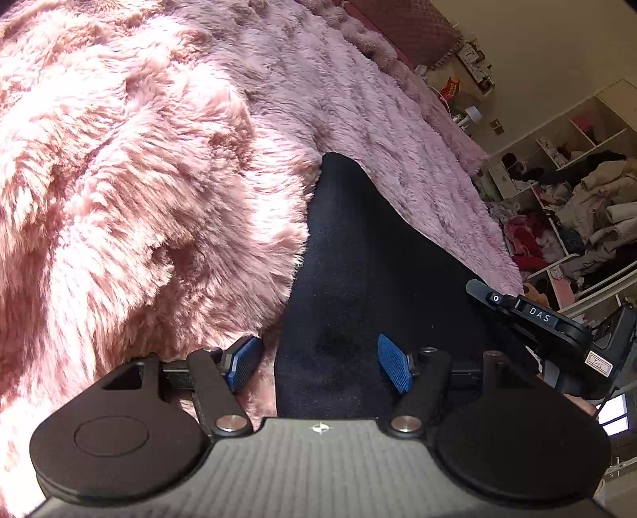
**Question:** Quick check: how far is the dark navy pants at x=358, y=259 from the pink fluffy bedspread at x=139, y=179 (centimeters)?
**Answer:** 13.0 centimeters

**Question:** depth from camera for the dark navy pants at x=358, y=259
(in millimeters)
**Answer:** 182 millimeters

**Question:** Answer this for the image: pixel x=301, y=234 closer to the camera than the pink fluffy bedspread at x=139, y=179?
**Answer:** Nope

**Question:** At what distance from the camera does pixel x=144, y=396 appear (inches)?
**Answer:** 2.5 inches

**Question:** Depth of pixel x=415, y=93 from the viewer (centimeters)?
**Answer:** 73.0 centimeters

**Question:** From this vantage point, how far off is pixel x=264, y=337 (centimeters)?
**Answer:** 13.6 centimeters

